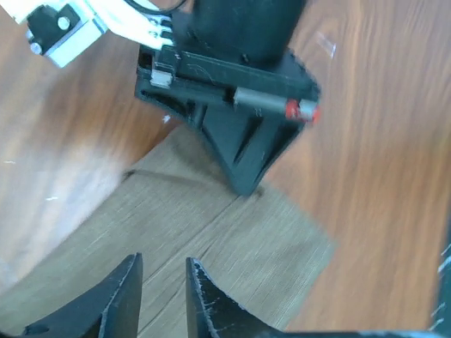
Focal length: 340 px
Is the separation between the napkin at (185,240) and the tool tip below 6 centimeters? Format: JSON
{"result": false}
